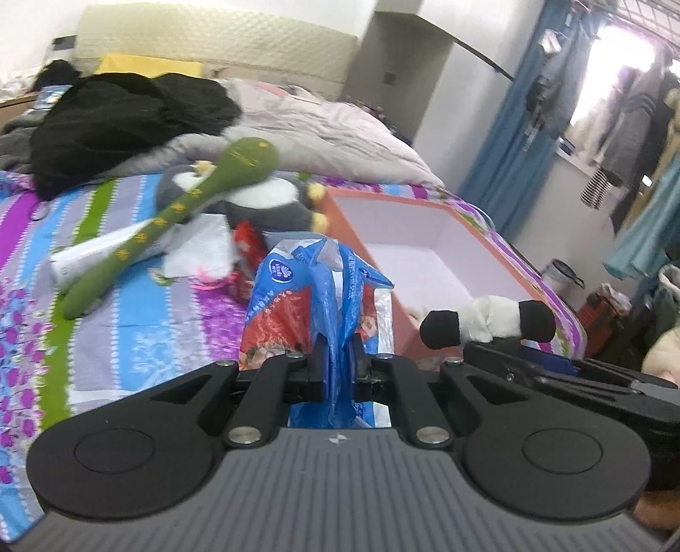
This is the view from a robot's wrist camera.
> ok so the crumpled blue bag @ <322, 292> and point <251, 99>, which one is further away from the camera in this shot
point <251, 99>
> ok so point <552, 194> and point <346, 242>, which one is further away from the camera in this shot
point <552, 194>
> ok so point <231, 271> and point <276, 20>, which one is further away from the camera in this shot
point <276, 20>
